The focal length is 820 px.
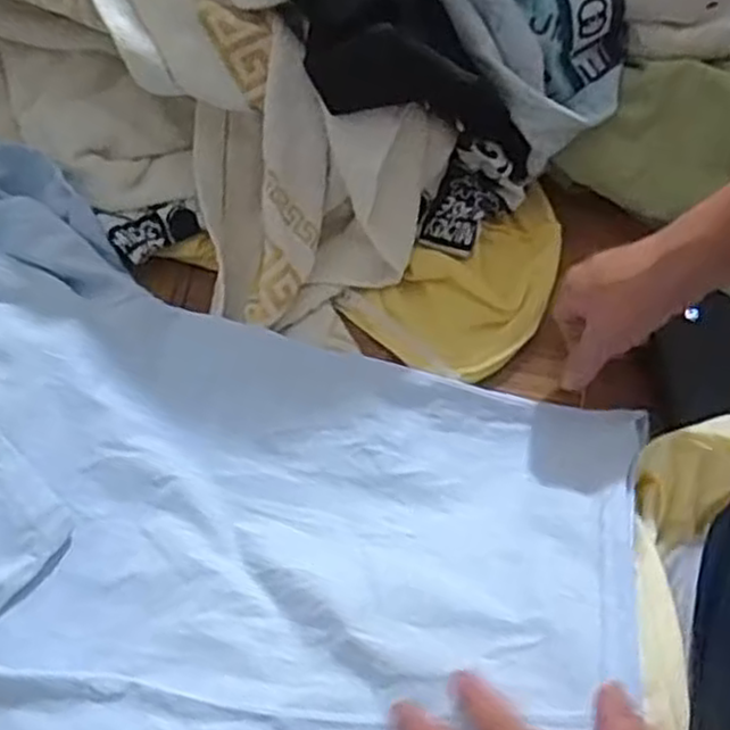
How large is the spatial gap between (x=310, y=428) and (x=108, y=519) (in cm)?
14.9

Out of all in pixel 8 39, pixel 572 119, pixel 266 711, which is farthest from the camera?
pixel 8 39

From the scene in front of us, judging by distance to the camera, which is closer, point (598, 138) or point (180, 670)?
point (180, 670)

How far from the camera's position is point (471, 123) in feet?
1.917

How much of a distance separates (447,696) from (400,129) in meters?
0.364

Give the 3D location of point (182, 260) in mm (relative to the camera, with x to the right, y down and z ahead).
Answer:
(-144, -83, 644)

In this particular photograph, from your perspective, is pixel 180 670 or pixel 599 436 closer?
pixel 180 670

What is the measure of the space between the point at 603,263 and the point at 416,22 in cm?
20.8

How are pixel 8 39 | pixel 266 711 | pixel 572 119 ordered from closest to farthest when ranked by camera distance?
pixel 266 711 → pixel 572 119 → pixel 8 39

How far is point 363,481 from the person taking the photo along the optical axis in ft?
1.893

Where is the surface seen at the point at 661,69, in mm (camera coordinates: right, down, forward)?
(216, -216, 593)

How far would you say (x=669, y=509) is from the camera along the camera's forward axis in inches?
19.67

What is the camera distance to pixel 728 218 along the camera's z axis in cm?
43.9

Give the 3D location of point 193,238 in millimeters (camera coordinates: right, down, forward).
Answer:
(-133, -99, 632)

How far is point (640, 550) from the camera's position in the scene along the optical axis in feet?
1.499

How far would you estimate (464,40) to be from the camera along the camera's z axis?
1.849 ft

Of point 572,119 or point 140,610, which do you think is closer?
point 140,610

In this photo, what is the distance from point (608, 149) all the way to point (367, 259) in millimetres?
198

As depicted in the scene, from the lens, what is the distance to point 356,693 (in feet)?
1.504

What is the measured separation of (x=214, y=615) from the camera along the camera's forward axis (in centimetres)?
51.5

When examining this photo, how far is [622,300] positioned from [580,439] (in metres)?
0.116

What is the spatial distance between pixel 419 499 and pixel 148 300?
0.798 feet

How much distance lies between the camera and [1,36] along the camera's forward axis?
0.635m
